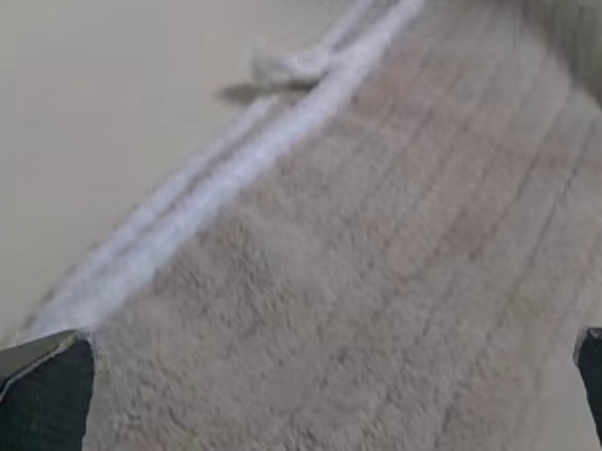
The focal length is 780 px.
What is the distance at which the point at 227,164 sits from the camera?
211mm

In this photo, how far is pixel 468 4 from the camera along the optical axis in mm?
308

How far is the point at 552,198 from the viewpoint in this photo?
22.5 centimetres

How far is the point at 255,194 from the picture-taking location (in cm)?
20.2

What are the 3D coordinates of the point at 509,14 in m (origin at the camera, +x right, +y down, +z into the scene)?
(0.078, -0.079, 0.303)

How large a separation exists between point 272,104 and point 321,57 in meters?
0.03

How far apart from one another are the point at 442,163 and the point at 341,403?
0.10 m

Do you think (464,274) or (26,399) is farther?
(464,274)

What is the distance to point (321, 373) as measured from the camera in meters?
0.16

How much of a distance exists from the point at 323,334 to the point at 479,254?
0.182 feet

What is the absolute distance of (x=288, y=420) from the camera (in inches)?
5.77

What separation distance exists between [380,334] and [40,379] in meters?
0.10

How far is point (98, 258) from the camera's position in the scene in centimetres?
17.8

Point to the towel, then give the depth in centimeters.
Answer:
[423,309], 17.9 centimeters

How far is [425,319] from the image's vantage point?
176 mm

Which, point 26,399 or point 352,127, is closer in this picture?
point 26,399

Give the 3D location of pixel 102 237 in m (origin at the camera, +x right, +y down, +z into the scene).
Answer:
(-0.048, 0.003, 0.186)

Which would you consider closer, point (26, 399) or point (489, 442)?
point (26, 399)
